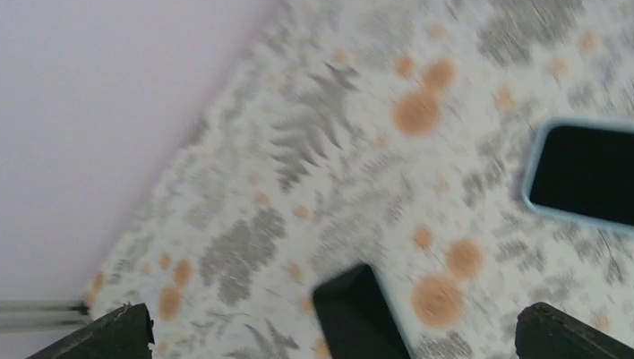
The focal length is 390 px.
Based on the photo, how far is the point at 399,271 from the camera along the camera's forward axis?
0.336 metres

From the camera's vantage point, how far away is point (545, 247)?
283mm

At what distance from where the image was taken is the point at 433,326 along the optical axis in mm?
309

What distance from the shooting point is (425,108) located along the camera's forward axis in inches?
14.35

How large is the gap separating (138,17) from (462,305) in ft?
1.418

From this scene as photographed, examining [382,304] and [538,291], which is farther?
[382,304]

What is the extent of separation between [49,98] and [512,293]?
1.581 feet

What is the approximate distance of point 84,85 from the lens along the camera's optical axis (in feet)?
1.410

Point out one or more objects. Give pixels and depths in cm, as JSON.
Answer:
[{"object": "phone", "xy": [615, 178], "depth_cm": 26.2}, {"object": "case", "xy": [364, 339], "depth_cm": 32.7}]

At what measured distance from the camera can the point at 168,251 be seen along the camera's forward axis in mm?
499

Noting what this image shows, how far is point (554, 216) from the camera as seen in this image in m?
0.282

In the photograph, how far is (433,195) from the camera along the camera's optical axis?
33.8cm

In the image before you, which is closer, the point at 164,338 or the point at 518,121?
the point at 518,121

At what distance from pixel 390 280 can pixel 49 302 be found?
51.7cm

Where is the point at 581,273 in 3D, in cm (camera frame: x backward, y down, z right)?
(-26.7, 6.7, 18.8)

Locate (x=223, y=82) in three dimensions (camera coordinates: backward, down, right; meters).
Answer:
(-0.531, -0.131, -0.127)

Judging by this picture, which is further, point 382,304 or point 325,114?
point 325,114

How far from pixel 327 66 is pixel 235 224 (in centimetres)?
21.0
